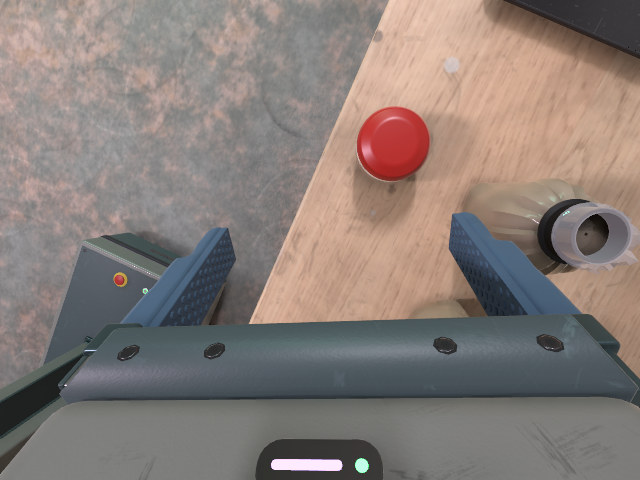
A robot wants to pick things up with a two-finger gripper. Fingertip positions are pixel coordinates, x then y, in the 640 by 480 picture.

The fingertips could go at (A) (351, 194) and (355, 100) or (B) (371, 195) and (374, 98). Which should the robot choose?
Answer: B

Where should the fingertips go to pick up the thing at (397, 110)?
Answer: [[355, 117], [425, 177]]

